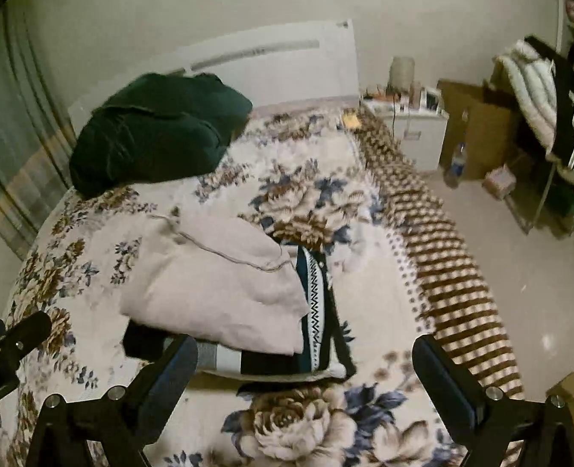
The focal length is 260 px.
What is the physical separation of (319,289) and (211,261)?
0.148 m

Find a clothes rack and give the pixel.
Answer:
[562, 116]

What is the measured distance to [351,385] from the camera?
39.5 centimetres

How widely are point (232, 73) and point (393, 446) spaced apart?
1.696 meters

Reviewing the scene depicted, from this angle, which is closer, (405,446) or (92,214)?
(405,446)

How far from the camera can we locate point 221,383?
43.4 cm

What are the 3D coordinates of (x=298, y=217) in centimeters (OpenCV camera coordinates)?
(3.1, -4.5, 71.3)

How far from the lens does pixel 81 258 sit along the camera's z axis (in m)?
0.706

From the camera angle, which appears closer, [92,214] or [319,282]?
[319,282]

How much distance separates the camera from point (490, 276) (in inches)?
40.22

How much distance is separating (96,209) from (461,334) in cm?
130.7

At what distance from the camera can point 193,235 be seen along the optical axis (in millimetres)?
336

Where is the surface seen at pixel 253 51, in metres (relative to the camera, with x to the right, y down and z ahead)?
(-0.201, -1.048, 1.219)

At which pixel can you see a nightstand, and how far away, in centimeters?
[413, 129], 133.7 centimeters

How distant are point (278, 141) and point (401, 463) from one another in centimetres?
111.0

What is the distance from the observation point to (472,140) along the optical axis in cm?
130.9

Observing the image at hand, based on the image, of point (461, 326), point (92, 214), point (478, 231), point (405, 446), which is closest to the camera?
point (405, 446)

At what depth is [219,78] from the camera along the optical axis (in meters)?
1.292

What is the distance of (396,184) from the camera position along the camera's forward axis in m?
0.748
